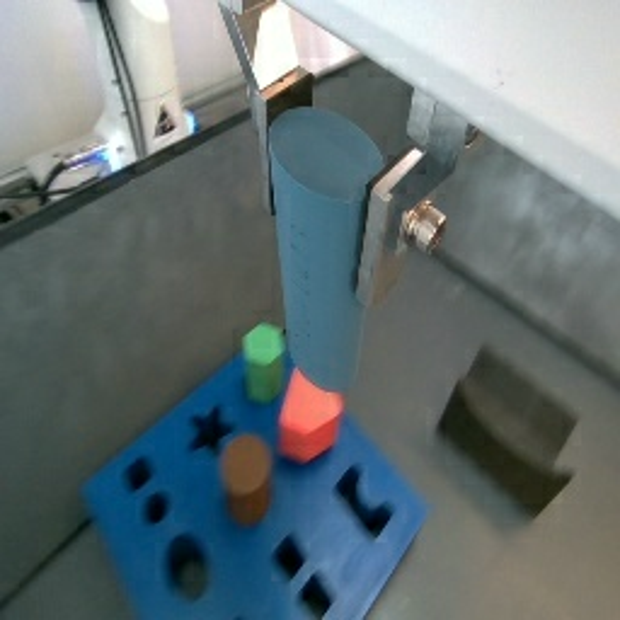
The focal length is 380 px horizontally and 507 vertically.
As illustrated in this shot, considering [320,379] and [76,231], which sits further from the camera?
[76,231]

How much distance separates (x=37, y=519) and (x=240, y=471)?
0.672 ft

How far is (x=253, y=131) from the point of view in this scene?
19.73 inches

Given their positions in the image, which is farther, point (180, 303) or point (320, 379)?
point (180, 303)

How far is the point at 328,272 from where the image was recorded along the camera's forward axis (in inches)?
5.42

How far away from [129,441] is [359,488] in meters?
0.24

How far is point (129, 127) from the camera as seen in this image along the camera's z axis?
56.1cm

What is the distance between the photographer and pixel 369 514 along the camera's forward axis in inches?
14.18

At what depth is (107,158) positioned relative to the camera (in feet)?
2.00

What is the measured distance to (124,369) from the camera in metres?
0.40

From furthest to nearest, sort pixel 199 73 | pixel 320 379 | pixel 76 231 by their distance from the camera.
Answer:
pixel 199 73 → pixel 76 231 → pixel 320 379

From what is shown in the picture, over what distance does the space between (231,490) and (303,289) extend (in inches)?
7.89

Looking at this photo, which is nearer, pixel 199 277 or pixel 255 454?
pixel 255 454

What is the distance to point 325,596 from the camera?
32.6 cm

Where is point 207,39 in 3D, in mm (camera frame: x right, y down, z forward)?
(-229, -490, 901)

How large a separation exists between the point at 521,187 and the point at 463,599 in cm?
45.1

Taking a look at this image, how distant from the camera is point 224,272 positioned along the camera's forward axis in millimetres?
470

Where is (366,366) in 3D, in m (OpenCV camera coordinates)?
(0.085, 0.054, 0.502)

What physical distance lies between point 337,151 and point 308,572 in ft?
0.93

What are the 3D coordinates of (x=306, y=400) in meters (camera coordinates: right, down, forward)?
(0.003, 0.061, 0.350)

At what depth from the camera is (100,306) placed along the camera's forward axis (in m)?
0.39

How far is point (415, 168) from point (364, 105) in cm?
56.2

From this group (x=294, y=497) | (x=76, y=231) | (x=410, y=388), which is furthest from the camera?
(x=410, y=388)
